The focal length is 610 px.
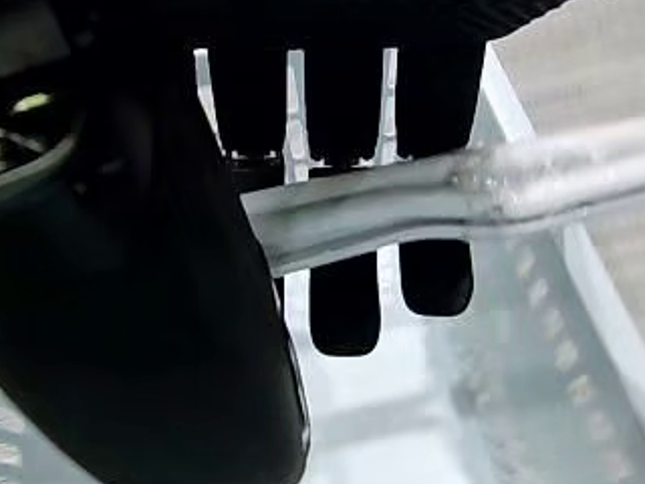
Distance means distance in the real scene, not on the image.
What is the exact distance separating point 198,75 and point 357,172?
36 millimetres

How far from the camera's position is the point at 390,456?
38.5 cm

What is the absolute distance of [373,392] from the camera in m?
0.406

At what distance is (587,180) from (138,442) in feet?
0.257

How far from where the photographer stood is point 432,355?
41.0cm

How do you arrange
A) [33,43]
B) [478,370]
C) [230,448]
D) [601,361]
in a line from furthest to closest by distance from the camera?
1. [478,370]
2. [601,361]
3. [230,448]
4. [33,43]

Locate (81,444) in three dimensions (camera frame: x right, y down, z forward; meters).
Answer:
(-0.030, 0.025, 0.076)

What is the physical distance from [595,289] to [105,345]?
19.7cm

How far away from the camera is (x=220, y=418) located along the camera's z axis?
7.9 centimetres

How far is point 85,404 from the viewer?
70mm

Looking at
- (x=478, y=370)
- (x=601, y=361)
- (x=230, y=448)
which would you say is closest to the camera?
(x=230, y=448)

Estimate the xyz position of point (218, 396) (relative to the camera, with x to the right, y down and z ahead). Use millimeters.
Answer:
(-13, 19, 77)

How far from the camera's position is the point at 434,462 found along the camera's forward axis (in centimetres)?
37.7

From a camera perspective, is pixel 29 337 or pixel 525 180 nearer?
pixel 29 337

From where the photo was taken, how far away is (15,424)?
0.251 m

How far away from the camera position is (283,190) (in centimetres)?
9.7

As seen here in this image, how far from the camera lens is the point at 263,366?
8.0 cm

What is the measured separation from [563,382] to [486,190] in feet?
0.593

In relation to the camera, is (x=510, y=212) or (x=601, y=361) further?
(x=601, y=361)

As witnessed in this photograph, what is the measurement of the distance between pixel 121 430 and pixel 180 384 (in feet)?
0.033

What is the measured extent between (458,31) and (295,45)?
0.024 meters

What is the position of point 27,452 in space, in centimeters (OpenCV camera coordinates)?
(-12.5, 8.9, 25.5)

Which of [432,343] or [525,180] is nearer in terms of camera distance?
[525,180]
